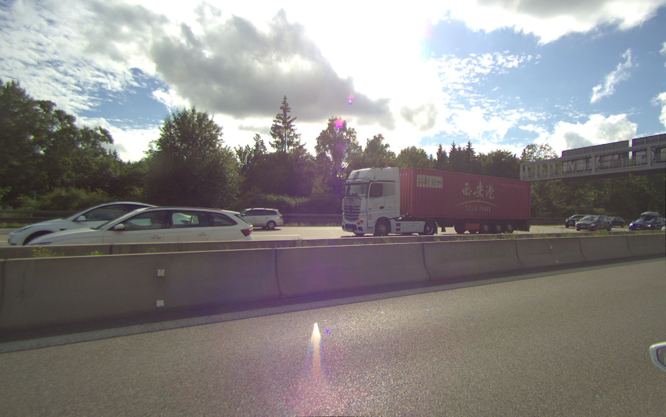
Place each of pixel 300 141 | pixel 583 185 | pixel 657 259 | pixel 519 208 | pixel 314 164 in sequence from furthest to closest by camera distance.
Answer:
pixel 583 185
pixel 314 164
pixel 300 141
pixel 519 208
pixel 657 259

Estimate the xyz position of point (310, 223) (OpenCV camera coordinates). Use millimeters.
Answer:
(-2201, 1067, 30378)

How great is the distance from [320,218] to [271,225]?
23335 millimetres

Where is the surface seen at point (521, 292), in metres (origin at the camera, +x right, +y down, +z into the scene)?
(3.50, 1.47, 6.44)

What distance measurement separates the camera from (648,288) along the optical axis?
6.90 m

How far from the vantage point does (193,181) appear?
31496 mm

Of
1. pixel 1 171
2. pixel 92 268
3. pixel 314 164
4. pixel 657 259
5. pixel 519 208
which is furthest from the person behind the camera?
pixel 314 164

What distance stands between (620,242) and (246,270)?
46.8ft

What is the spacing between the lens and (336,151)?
5415cm

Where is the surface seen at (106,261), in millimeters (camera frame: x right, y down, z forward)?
(-3139, 667, 4681)

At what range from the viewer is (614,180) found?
70.8 m

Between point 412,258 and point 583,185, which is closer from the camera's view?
point 412,258

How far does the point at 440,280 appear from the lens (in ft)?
23.9

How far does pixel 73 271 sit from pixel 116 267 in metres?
0.48

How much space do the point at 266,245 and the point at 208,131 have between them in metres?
29.6

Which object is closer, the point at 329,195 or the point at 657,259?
the point at 657,259

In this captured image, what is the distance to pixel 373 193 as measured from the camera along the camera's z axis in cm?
1909

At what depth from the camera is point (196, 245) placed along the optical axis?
6404mm

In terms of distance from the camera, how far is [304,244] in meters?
6.52

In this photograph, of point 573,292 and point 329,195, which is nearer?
point 573,292

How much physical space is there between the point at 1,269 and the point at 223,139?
3322 cm

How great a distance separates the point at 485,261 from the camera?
867 cm

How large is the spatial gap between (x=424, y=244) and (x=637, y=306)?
12.3 feet
